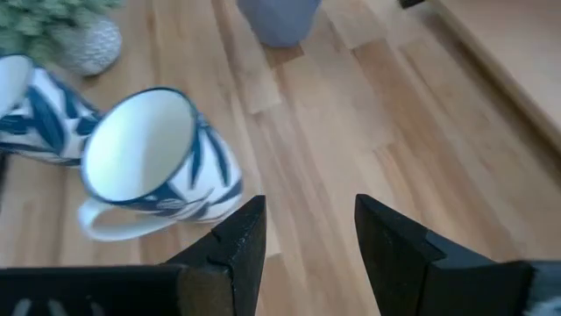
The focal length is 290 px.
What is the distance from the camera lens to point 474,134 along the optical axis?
0.776ft

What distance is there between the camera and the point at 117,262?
270 mm

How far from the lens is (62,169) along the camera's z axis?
1.099 feet

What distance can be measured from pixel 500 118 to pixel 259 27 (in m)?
0.247

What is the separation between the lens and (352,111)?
0.899 ft

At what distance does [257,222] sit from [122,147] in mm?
164

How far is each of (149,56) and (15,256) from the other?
0.908 feet

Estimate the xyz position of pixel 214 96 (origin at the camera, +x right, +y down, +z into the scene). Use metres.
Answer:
(-0.082, -0.072, 0.326)

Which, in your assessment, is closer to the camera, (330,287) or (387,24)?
(330,287)

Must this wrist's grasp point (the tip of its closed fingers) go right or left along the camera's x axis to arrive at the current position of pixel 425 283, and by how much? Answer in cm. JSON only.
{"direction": "right", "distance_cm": 2.0}

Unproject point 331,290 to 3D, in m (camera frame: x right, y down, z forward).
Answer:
(0.035, 0.101, 0.216)

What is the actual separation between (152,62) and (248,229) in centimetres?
37.6

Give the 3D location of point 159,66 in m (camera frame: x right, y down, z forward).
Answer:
(-0.167, -0.121, 0.371)

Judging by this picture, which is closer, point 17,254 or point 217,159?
point 217,159

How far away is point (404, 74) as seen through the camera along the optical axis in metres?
0.277

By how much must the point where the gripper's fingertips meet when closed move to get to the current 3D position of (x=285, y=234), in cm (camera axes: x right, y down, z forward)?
(-1.1, 4.6, 13.2)

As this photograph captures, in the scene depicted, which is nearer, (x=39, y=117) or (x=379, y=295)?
(x=379, y=295)

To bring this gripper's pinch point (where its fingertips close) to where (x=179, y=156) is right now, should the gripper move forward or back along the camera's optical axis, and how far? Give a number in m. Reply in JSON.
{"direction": "forward", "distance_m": 0.087}

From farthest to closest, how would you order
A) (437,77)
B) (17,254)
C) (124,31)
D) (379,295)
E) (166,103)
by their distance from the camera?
(124,31) → (17,254) → (437,77) → (166,103) → (379,295)

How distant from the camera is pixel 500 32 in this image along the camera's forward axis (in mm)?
219

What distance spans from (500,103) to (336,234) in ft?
0.594

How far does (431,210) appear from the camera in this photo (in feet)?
0.726

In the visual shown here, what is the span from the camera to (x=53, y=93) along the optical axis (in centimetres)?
25.4

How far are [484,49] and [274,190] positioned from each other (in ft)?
0.671

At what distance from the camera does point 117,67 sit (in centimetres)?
39.1

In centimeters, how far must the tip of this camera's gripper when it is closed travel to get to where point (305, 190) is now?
14.5

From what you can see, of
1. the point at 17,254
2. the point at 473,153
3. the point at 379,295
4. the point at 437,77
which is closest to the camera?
the point at 379,295
